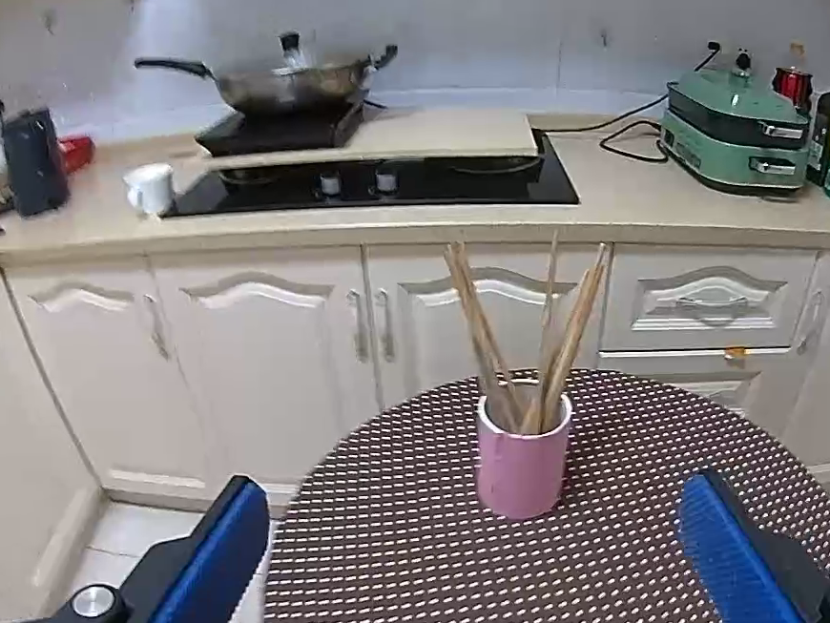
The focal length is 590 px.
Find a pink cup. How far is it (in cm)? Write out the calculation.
Pixel: (520, 474)
Edge pixels: (479, 456), (565, 457)
Size in the image = √((565 - 479)² + (457 - 456)²) = 86 px
Physical size ≈ 7.5 cm
Depth = focal length × physical size / size in the image = 590 × 7.5 / 86 = 51.5 cm
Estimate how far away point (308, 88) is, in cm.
97.0
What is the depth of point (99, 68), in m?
1.223
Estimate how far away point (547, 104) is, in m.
1.336
